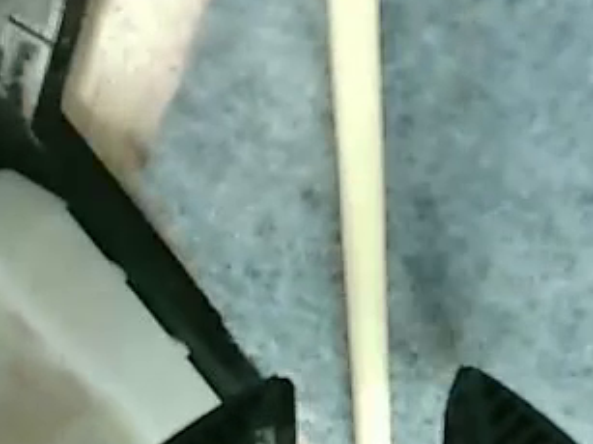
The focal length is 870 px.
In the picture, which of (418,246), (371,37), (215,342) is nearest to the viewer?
(371,37)

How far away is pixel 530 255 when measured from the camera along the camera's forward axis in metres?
0.127

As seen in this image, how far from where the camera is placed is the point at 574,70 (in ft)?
0.349

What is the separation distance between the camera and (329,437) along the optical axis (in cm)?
18.2

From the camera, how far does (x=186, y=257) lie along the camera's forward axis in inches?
6.63

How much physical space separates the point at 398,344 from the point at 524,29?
2.60 inches

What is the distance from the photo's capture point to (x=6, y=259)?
0.142 m

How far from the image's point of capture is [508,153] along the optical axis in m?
0.118

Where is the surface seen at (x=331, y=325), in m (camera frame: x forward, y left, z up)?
(0.159, -0.006, -0.019)

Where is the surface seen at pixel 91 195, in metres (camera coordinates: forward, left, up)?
(0.153, 0.035, 0.004)

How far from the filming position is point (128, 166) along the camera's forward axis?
16.1 cm

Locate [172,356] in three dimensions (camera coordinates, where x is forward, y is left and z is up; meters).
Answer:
(0.165, 0.023, -0.025)

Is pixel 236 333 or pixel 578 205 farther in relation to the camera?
pixel 236 333

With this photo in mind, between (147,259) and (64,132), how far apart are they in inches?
1.08

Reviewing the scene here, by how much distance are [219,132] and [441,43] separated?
0.044 meters

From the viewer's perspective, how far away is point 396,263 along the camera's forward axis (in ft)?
0.463

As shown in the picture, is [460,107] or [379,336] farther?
[379,336]

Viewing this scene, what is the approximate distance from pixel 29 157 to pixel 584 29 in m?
0.092

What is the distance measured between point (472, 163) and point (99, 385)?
75 mm

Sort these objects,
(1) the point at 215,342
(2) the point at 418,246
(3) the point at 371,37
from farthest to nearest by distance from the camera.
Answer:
(1) the point at 215,342
(2) the point at 418,246
(3) the point at 371,37

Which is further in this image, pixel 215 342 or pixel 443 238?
pixel 215 342

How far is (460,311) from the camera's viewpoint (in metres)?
0.141
